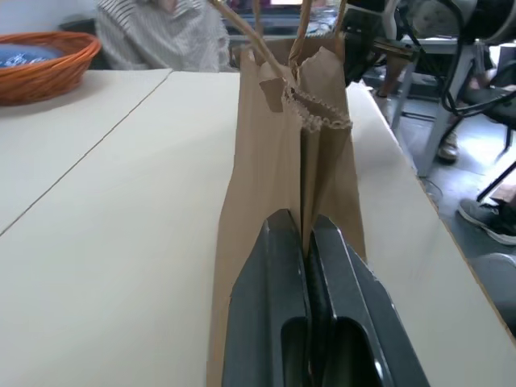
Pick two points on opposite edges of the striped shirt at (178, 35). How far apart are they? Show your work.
True size ~ 37.4 cm
Edges: (98, 35), (227, 35)
Apparent size = 227 - 98 = 129 px
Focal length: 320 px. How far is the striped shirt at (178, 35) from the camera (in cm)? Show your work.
Distance from the camera = focal length * true size / apparent size = 320 * 37.4 / 129 = 92.8 cm
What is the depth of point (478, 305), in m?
0.226
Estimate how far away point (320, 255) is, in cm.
6.8
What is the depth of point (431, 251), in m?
0.268
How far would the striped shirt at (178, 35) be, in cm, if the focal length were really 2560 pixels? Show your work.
Distance from the camera = focal length * true size / apparent size = 2560 * 37.4 / 129 = 742.2 cm
